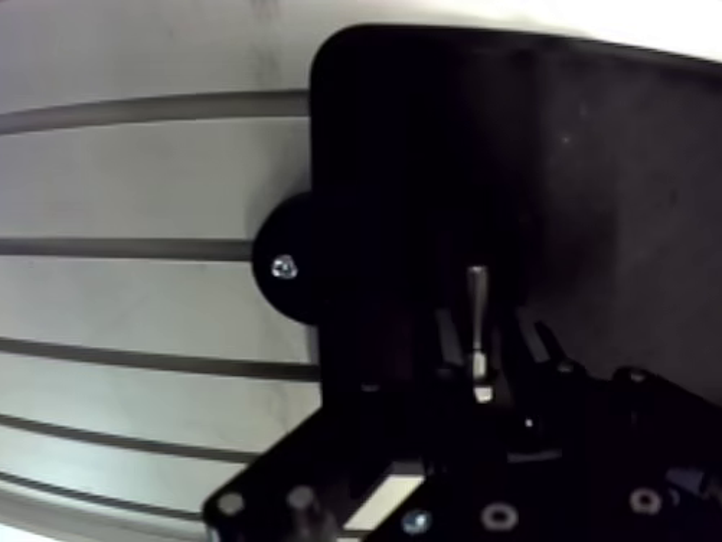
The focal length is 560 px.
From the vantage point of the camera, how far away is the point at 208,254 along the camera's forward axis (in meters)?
0.19

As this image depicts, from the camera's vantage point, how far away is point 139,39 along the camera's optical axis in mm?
155

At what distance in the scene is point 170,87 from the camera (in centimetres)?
16.1

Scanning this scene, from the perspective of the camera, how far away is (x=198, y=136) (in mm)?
169

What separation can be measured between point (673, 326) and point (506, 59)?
115mm

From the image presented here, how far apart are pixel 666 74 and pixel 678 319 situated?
9.0 centimetres

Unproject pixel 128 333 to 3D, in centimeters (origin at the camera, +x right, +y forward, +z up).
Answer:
(-9.2, 20.5, -2.5)

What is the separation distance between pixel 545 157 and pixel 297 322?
0.333ft

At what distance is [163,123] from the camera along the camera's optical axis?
0.550ft

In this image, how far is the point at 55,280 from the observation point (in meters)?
0.20

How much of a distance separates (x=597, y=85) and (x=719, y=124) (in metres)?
0.05

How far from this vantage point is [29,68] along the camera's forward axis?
0.523 ft

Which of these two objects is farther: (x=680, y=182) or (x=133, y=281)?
(x=133, y=281)

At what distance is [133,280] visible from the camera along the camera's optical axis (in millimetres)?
194

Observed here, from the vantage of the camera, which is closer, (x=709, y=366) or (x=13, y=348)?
(x=709, y=366)

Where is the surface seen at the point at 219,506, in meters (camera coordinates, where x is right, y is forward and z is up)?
(-0.026, 0.091, -0.042)

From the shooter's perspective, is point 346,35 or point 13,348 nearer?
point 346,35
